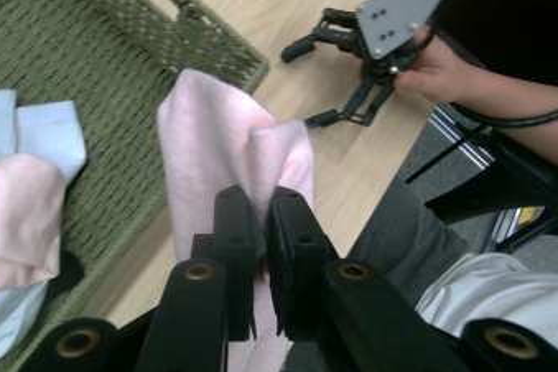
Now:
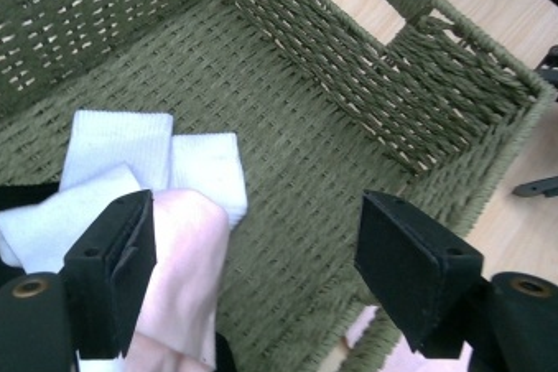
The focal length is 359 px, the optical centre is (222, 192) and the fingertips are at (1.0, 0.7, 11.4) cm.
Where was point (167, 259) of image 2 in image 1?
[5, 205]
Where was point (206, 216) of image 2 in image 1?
[37, 172]
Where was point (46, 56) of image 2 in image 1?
out of view
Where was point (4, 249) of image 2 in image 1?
out of view
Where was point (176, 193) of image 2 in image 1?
[14, 157]
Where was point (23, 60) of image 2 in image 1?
out of view
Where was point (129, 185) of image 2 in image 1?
out of view
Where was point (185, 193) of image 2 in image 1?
[20, 156]
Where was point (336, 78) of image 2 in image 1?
[154, 46]
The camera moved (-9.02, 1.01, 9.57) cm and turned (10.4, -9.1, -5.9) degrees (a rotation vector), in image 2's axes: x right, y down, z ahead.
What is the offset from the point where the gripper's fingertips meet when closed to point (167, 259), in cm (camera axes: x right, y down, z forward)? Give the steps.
Same point in image 1: (5, 205)
Lens distortion: small
Corrected for the turn = (5, 205) rotated by (-10.4, 9.1, 5.9) degrees = (70, 249)
Parallax in x = 70 - 167 = -97 px
Pixels from centre = 70 - 222 = -152 px
Depth = (focal length * move right - pixels from centre * move ahead) / parallax = (359 * (-9.02) - (-152) * 9.57) / (-97) = (-3238.18 - (-1454.64)) / (-97) = -1783.54 / (-97) = 18.4 cm
Right of the camera = (x - centre x) * depth / focal length = (167 - 222) * 18.4 / 359 = -2.8 cm
Down from the camera = (y - centre y) * depth / focal length = (259 - 192) * 18.4 / 359 = 3.4 cm
Offset = (right, down, depth) - fingertips = (-2.8, 3.4, 18.4) - (1.0, 0.7, 11.4) = (-3.8, 2.7, 7.0) cm
Is that point where the fingertips would close? no
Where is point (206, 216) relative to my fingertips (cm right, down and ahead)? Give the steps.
Same point in image 1: (37, 172)
Lens distortion: small
Corrected for the turn = (37, 172) rotated by (-10.4, 9.1, 5.9) degrees = (104, 222)
Parallax in x = 104 - 206 = -102 px
Pixels from centre = 104 - 222 = -118 px
Depth = (focal length * move right - pixels from centre * move ahead) / parallax = (359 * (-9.02) - (-118) * 9.57) / (-102) = (-3238.18 - (-1129.26)) / (-102) = -2108.92 / (-102) = 20.7 cm
Right of the camera = (x - centre x) * depth / focal length = (206 - 222) * 20.7 / 359 = -0.9 cm
Down from the camera = (y - centre y) * depth / focal length = (216 - 192) * 20.7 / 359 = 1.4 cm
Offset = (right, down, depth) - fingertips = (-0.9, 1.4, 20.7) - (1.0, 0.7, 11.4) = (-1.9, 0.7, 9.3) cm
Is that point where the fingertips would close? no
